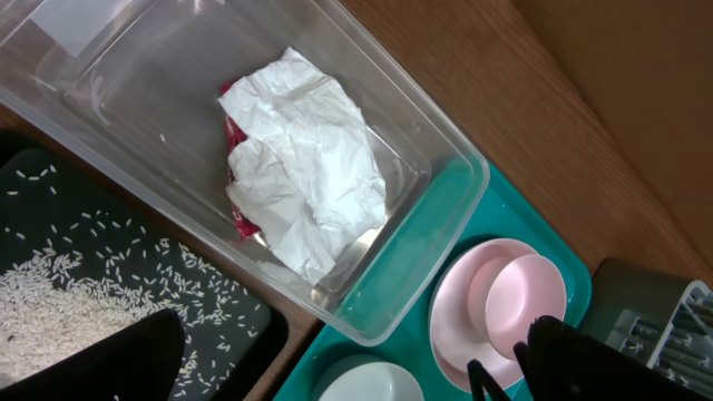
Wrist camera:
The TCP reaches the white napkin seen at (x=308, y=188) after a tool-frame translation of 0.042 m left, 0.053 m down and 0.208 m forward.
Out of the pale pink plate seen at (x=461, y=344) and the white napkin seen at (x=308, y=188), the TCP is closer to the white napkin.
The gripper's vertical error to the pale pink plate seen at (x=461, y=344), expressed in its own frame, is 0.271 m down.
